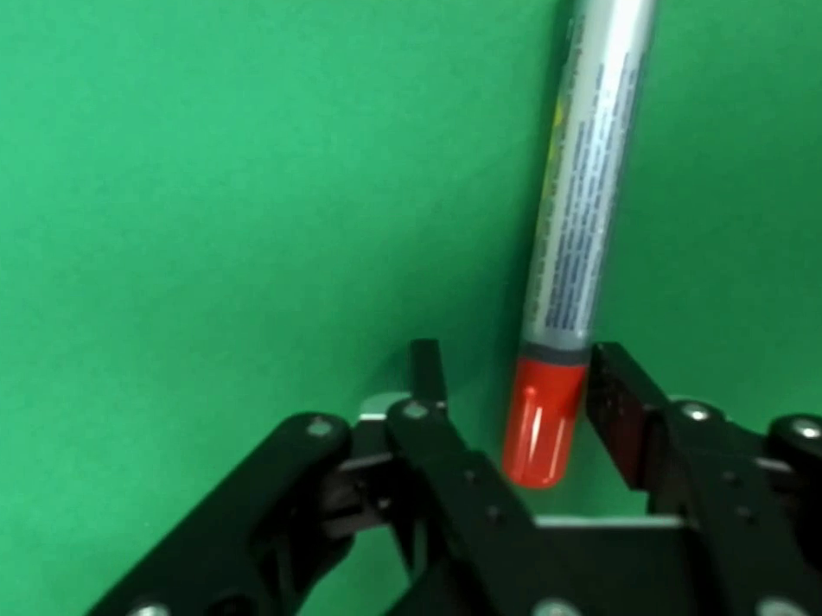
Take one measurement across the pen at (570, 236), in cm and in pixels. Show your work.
Actual span: about 1.7 cm
Endpoints: (536, 230), (605, 243)
Span in the image = sqrt((605 - 536)^2 + (243 - 230)^2) = 70 px
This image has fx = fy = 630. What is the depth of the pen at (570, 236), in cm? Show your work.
Distance = focal length * actual span / span in the image = 630 * 1.7 / 70 = 15.3 cm
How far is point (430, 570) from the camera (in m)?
0.088
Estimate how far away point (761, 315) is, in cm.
17.3
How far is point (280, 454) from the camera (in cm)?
11.0
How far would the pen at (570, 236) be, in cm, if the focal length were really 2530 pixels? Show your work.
Distance = focal length * actual span / span in the image = 2530 * 1.7 / 70 = 61.4 cm
